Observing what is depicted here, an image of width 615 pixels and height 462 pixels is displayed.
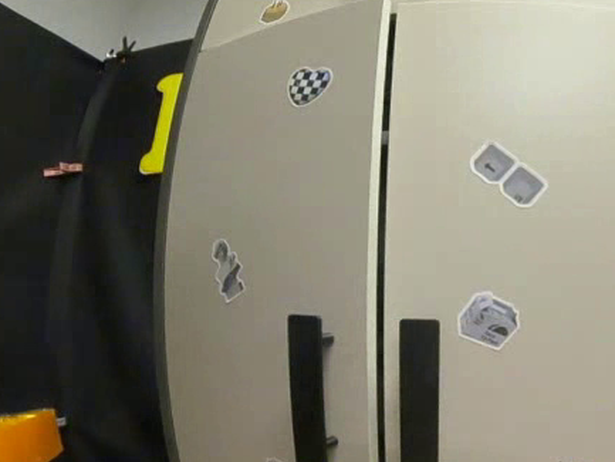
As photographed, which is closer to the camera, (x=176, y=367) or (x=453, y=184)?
(x=453, y=184)

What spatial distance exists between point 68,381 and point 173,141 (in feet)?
2.56

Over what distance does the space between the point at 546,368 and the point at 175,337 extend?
34.2cm

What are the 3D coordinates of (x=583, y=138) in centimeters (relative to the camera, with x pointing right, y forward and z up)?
(21.4, 31.0, 9.1)

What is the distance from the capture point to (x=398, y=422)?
319mm

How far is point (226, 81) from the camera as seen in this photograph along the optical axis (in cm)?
44.4

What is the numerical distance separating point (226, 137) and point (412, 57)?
189 mm

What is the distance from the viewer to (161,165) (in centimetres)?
100.3

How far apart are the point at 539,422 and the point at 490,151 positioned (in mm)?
249

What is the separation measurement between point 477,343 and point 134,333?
0.83 metres

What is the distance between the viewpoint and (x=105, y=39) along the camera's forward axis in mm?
1152

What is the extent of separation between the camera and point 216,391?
0.39m

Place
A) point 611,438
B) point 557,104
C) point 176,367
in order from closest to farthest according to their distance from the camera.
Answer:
point 611,438
point 557,104
point 176,367

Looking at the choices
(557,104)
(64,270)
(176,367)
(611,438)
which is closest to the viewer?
(611,438)

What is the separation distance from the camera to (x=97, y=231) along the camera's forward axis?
3.334ft

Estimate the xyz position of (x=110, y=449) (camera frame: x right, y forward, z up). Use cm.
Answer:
(-50.4, 87.9, -53.8)

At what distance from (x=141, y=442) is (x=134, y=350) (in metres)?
0.23

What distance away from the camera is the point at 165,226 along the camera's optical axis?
1.504 ft

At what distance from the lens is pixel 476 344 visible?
0.31 m

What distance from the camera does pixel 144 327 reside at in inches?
36.90

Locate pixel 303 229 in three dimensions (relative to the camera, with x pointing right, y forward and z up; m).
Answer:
(-0.004, 0.356, 0.001)

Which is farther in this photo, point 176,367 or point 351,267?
point 176,367
